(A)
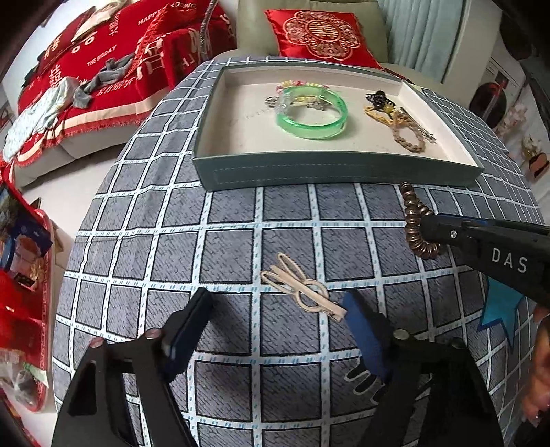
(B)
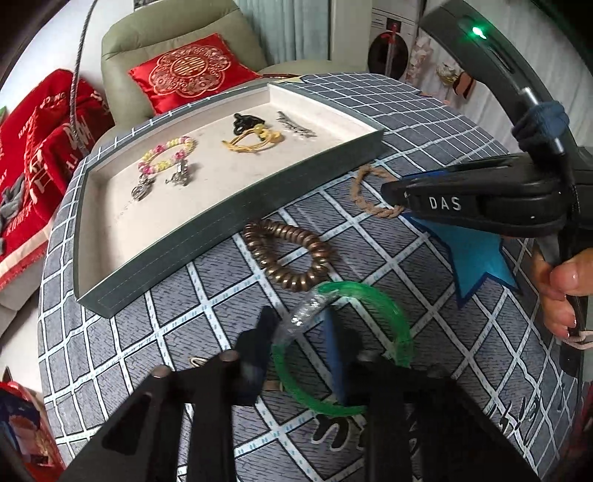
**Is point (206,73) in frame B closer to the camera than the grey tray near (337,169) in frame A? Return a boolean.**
False

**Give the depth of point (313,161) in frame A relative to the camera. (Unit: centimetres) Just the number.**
13.7

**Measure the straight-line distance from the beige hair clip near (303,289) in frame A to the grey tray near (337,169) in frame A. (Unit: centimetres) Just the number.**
8.9

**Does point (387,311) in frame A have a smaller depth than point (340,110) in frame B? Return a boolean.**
True

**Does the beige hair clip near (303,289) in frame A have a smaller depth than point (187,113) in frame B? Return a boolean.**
True

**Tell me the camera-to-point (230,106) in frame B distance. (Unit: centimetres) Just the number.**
26.7

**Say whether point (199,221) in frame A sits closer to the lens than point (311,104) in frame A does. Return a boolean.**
True

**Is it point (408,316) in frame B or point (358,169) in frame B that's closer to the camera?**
point (408,316) in frame B

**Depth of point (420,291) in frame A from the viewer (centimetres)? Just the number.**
12.1

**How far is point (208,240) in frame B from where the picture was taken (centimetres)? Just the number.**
14.6

